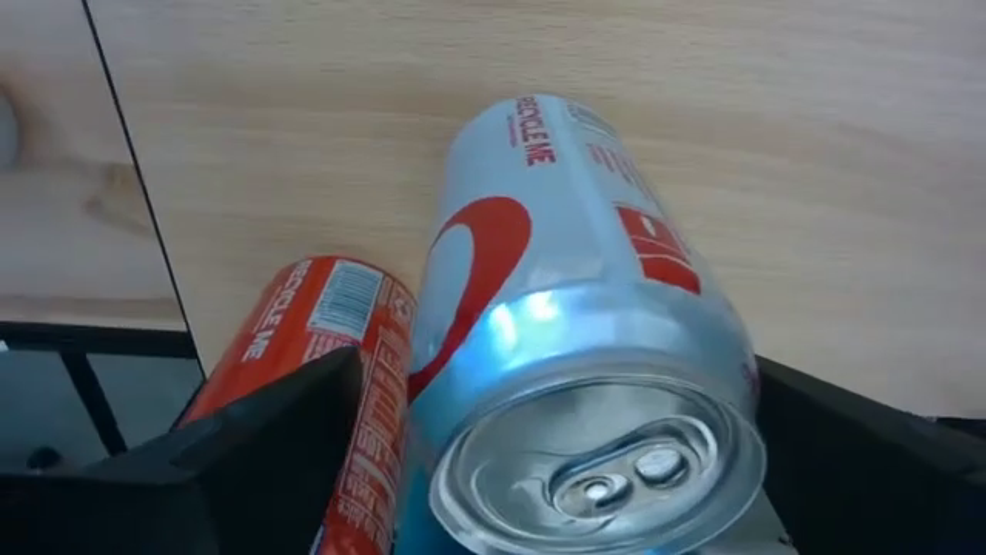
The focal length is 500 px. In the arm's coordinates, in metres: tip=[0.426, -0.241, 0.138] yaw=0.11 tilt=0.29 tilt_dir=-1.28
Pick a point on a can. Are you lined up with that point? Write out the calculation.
Can: at (583, 378)
Spot straight below the gripper: (543, 369)
Error right in the image ≈ 0.001 m
Error up in the image ≈ 0.026 m
Image right, in the arm's axes = (cos(yaw), sin(yaw)) = (cos(0.11), sin(0.11)) = (0.994, 0.110)
Image up, in the arm's axes = (-sin(yaw), cos(yaw)) = (-0.110, 0.994)
Move = error right × image right + error up × image up = 0.001 × (0.994, 0.110) + 0.026 × (-0.110, 0.994) = (-0.002, 0.026) m
New position = tip + move = (0.426, -0.241) + (-0.002, 0.026) = (0.424, -0.215) m
Length of the move = √((-0.002)² + 0.026²) = 0.026 m
Lined up (within 0.02 m)? 0.026 ≥ 0.02, so no
